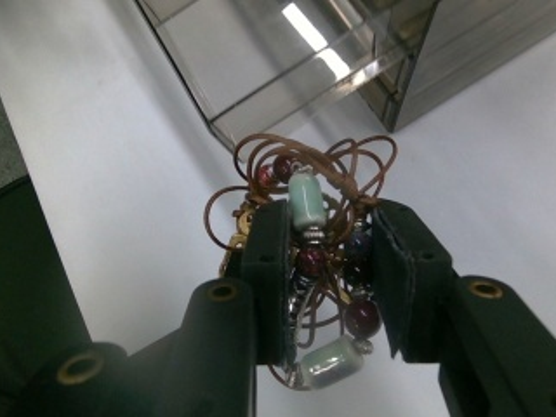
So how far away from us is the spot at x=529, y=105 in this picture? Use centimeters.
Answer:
20.0 cm
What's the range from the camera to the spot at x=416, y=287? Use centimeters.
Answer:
7.2 cm
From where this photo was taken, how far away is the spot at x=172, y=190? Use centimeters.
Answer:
22.6 cm
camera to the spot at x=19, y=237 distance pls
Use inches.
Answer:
14.0 in
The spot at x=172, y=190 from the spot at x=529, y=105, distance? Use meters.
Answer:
0.207 m
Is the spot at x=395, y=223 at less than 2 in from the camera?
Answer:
Nope
